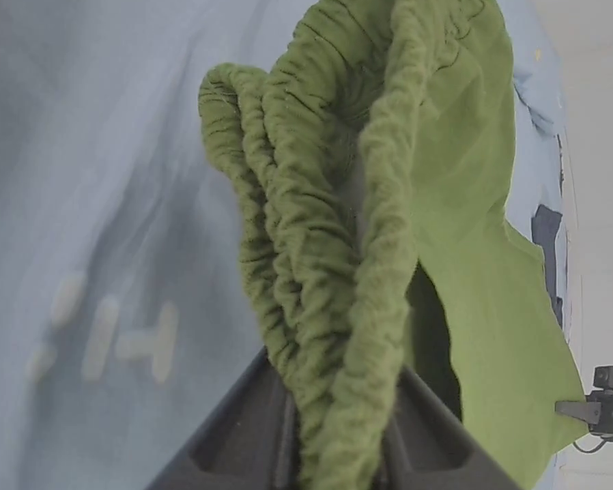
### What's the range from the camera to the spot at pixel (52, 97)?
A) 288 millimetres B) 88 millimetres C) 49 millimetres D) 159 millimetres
B)

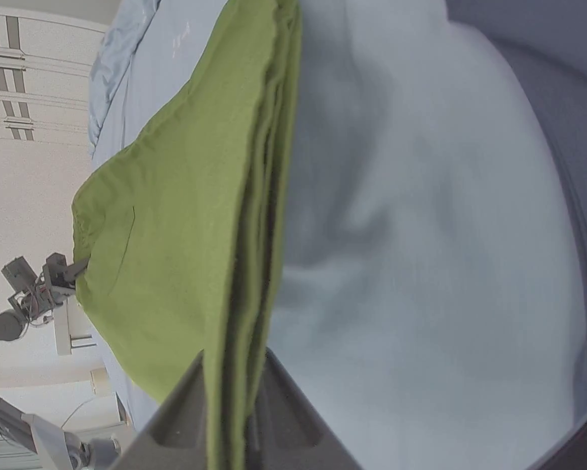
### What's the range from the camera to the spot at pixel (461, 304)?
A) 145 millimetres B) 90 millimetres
B)

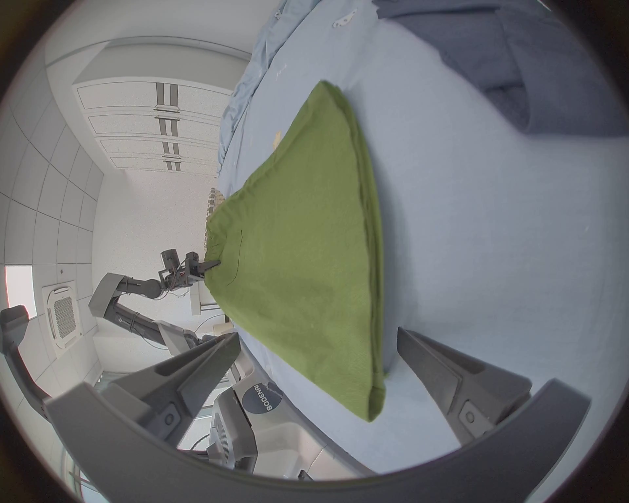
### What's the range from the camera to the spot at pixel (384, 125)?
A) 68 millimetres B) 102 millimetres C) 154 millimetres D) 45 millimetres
B)

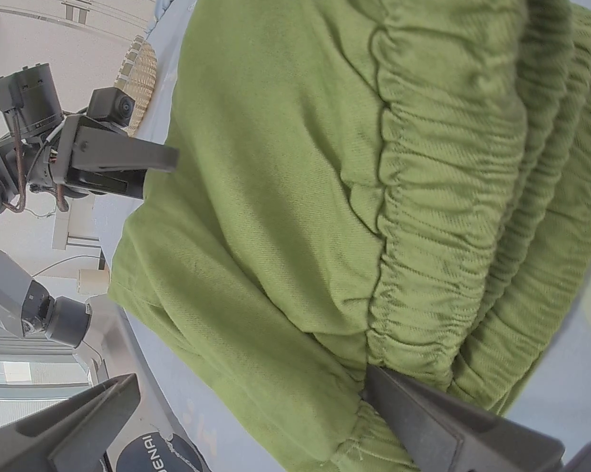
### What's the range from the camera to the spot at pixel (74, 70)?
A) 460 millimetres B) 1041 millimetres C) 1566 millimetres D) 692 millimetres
C)

